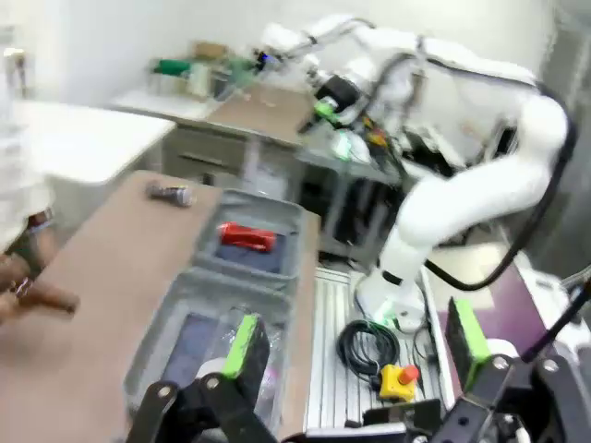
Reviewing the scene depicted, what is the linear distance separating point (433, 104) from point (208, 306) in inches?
109.31

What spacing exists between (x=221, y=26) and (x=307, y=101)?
3.806 ft

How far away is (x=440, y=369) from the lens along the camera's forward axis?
0.768 metres

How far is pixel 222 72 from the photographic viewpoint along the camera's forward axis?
215.9cm

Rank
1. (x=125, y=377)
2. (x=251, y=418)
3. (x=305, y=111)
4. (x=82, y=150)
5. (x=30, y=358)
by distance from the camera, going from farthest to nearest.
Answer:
(x=305, y=111) → (x=82, y=150) → (x=30, y=358) → (x=125, y=377) → (x=251, y=418)

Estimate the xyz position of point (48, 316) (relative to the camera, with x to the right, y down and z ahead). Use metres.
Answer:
(-0.472, 0.170, 0.498)

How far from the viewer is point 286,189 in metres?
2.129

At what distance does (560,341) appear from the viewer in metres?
0.770

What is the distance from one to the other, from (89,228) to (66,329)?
0.301 m

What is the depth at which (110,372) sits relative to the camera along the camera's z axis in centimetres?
46.4

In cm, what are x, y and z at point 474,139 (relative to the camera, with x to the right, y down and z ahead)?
(166.1, -81.1, 275.8)

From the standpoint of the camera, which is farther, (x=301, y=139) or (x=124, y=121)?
(x=301, y=139)

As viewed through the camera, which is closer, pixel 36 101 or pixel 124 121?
pixel 124 121

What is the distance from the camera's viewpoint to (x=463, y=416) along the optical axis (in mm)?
69

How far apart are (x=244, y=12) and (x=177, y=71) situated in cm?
136.5

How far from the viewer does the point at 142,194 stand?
879mm

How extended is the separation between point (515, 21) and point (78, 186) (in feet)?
11.170

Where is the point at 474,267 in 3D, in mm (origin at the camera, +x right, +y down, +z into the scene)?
(604, 138, 1024)

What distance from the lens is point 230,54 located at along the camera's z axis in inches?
93.20

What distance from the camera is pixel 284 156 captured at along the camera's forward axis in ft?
7.664

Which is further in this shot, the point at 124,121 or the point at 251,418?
the point at 124,121

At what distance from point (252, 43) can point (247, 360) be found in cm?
314.4

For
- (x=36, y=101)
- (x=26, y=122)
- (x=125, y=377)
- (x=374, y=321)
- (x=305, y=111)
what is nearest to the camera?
(x=125, y=377)
